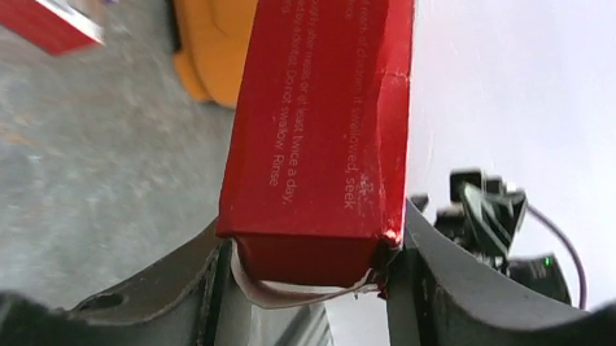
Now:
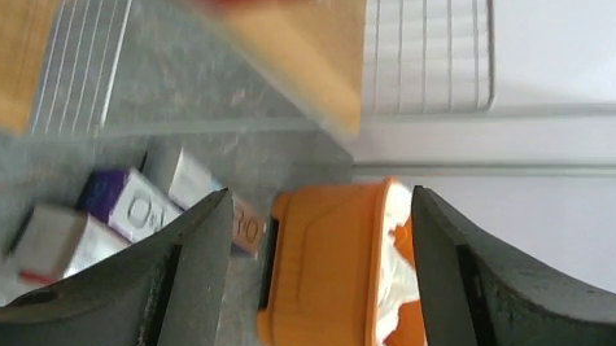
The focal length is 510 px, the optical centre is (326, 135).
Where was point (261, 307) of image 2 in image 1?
[176, 51]
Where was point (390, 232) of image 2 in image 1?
out of view
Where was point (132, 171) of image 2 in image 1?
out of view
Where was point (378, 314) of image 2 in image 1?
hidden
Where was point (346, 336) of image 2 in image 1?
hidden
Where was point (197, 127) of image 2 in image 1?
out of view
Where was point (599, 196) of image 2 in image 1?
out of view
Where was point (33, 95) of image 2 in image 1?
out of view
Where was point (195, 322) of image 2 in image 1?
on the gripper
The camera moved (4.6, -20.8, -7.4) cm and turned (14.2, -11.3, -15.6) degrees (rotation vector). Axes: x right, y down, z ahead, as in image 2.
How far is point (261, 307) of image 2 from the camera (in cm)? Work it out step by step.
In image 1: (176, 51)
Lens distortion: small
With the camera's turn undone = (176, 51) rotated by (-14.2, 11.3, 15.6) degrees = (291, 156)
Disparity in y = 156 - 307 = -151 px
Pixels from centre = 156 - 135 = 21 px
Depth = (focal length * move down - pixels from centre * move ahead) / disparity = (510 * (-20.8) - 21 * (-7.4)) / (-151) = (-10608 - (-155.4)) / (-151) = -10452.6 / (-151) = 69.2 cm
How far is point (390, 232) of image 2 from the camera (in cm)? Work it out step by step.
In image 1: out of view, so can't triangulate
Depth ~ 82.2 cm
